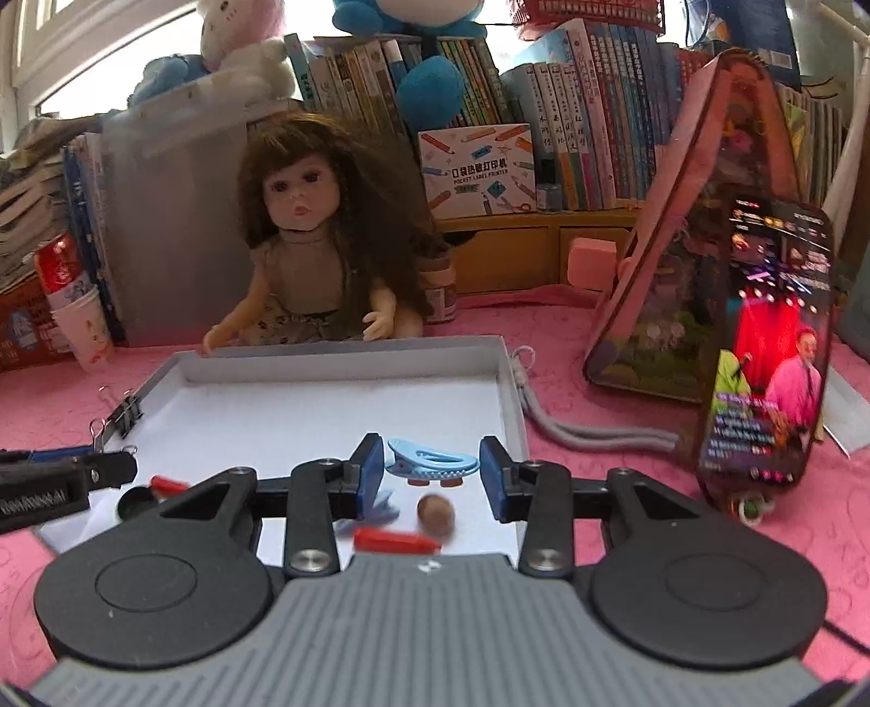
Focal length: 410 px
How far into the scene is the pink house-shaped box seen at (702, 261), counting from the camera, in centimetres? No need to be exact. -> Around 22 centimetres
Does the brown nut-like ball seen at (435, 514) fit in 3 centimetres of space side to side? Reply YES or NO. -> YES
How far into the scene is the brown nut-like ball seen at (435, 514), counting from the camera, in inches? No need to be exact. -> Around 8 inches
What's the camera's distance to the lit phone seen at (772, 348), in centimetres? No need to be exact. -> Around 16 centimetres
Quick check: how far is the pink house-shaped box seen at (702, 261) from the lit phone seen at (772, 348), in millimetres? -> Around 80 millimetres
